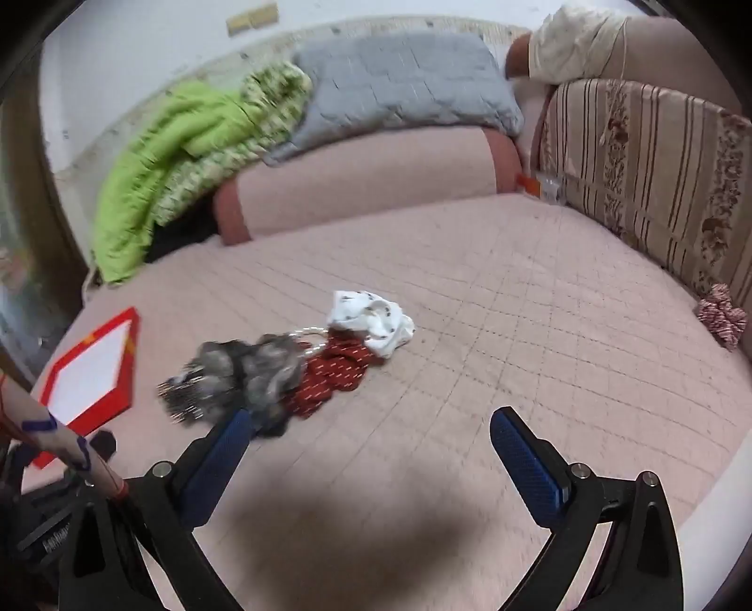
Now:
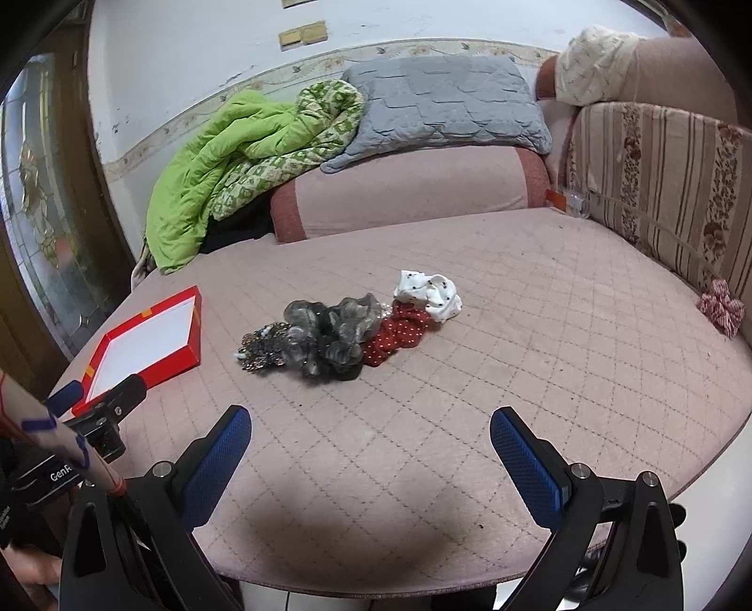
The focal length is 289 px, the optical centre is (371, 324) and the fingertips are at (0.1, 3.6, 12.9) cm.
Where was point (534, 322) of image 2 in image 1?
[506, 349]
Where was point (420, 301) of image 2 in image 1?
[358, 332]
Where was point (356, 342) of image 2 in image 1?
[273, 402]
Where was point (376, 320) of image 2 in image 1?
[298, 367]
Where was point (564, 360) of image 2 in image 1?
[544, 404]
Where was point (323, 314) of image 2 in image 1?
[237, 360]
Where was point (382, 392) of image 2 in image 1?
[313, 456]
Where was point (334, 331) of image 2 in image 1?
[247, 385]
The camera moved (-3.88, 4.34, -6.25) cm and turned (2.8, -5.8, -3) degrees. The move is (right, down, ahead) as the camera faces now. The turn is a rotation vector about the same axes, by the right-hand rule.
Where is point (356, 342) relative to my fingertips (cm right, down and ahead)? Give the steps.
Same point in image 1: (273, 402)
Lens distortion: small
With the camera's turn undone = (273, 402) rotated by (-2.8, 5.8, 3) degrees = (299, 410)
Shift in y = 410 - 342 = 68 px
Pixels from centre = 410 - 324 = 86 px
Depth = (focal length · move down - pixels from centre · move ahead) / shift = (289 · 4.34 - 86 · (-6.25)) / 68 = (1254.26 - (-537.5)) / 68 = 1791.76 / 68 = 26.3 cm
Right of the camera = (x - centre x) · depth / focal length = (356 - 371) · 26.3 / 289 = -1.4 cm
Down from the camera = (y - centre y) · depth / focal length = (342 - 324) · 26.3 / 289 = 1.6 cm
Offset = (right, down, depth) - fingertips = (-1.4, 1.6, 26.3) - (0.1, 3.6, 12.9) = (-1.5, -2.0, 13.4) cm
Between the fingers? no
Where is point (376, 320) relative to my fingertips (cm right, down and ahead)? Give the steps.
Same point in image 1: (298, 367)
Lens distortion: small
With the camera's turn undone = (298, 367) rotated by (-2.8, 5.8, 3) degrees = (326, 377)
Shift in y = 377 - 320 = 57 px
Pixels from centre = 377 - 324 = 53 px
Depth = (focal length · move down - pixels from centre · move ahead) / shift = (289 · 4.34 - 53 · (-6.25)) / 57 = (1254.26 - (-331.25)) / 57 = 1585.51 / 57 = 27.8 cm
Right of the camera = (x - centre x) · depth / focal length = (376 - 371) · 27.8 / 289 = 0.5 cm
Down from the camera = (y - centre y) · depth / focal length = (320 - 324) · 27.8 / 289 = -0.4 cm
Offset = (right, down, depth) - fingertips = (0.5, -0.4, 27.8) - (0.1, 3.6, 12.9) = (0.4, -4.0, 14.9) cm
Between the fingers? no
